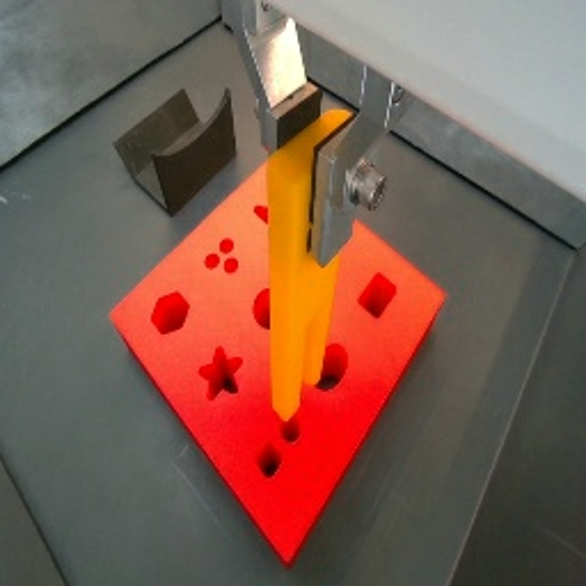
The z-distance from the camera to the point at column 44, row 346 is 375mm.
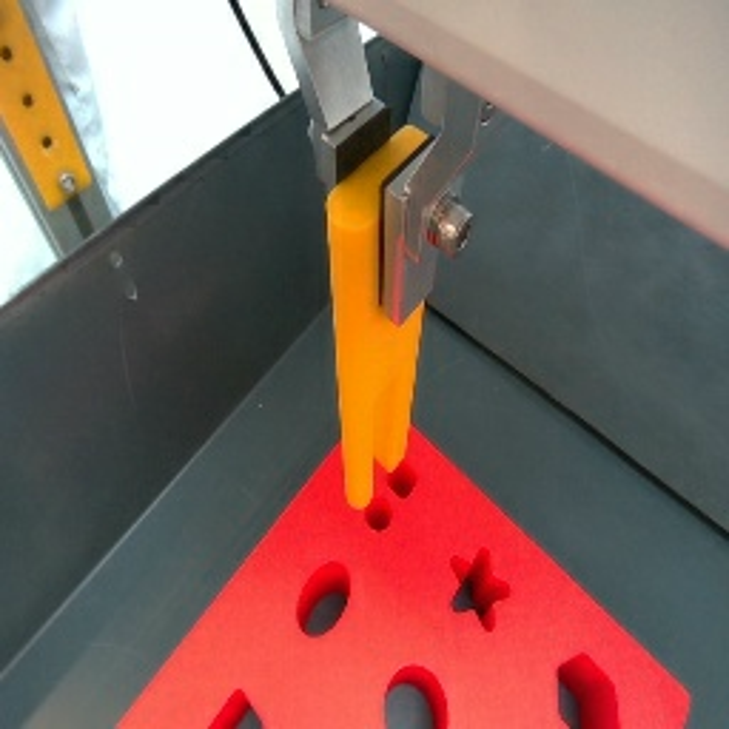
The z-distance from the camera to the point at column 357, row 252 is 129mm.
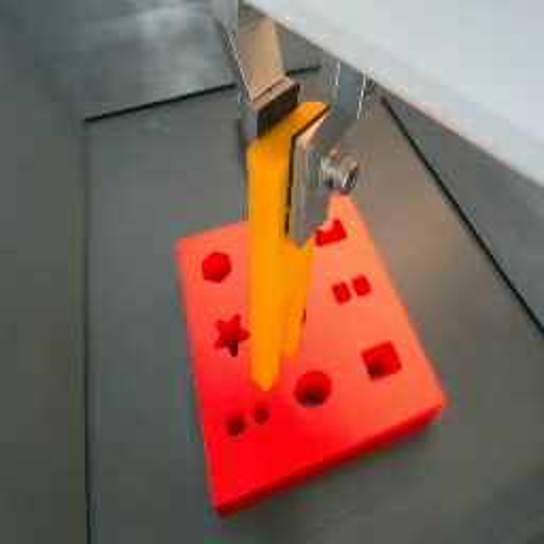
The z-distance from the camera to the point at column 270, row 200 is 125mm.
